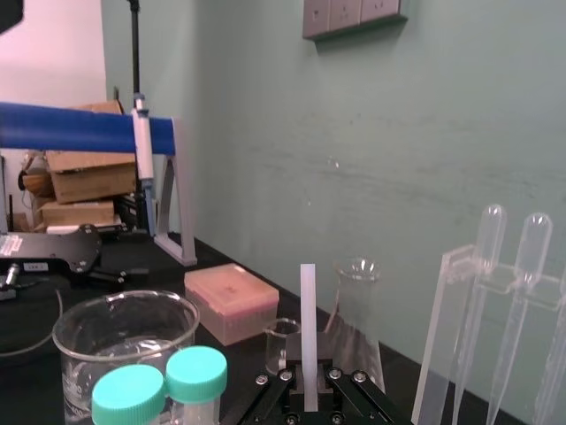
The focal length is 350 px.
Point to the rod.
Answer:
(309, 328)

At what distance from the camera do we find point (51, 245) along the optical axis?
379 mm

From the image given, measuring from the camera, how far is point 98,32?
91.24 inches

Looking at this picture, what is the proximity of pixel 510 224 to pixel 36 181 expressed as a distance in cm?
231.8

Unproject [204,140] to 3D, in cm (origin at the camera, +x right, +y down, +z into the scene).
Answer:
(-31.3, -29.8, 133.2)

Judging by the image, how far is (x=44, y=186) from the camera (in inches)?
79.47

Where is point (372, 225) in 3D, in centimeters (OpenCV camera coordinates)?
(19.2, 1.6, 77.7)

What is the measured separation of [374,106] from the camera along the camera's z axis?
741 mm

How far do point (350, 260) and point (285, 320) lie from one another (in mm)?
135

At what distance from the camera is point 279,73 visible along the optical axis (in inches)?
37.94

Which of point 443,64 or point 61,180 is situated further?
point 61,180

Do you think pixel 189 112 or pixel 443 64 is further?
pixel 189 112

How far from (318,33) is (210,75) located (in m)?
0.580

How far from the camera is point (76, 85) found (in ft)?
7.623

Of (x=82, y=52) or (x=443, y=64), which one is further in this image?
(x=82, y=52)

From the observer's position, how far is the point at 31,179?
1986mm

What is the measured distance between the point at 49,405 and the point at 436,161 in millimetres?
664

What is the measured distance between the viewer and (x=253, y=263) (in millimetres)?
1165
